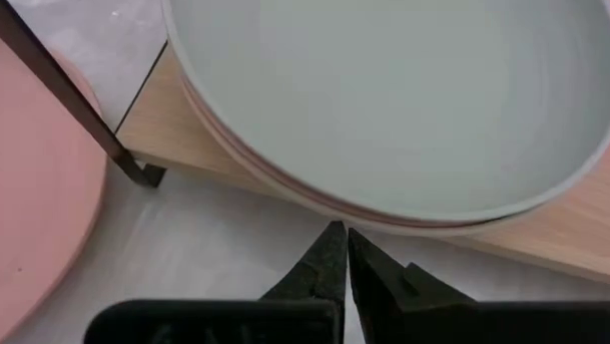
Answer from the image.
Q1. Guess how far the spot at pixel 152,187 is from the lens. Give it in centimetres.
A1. ~17.6 cm.

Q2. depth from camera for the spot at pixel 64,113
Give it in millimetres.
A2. ~174 mm.

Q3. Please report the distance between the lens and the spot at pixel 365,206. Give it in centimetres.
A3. ~9.9 cm.

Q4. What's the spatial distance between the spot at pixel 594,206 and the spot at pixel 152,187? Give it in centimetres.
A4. ~22.6 cm.

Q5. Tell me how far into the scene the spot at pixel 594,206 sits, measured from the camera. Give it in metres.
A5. ~0.158 m.

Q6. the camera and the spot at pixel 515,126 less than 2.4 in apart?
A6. No.

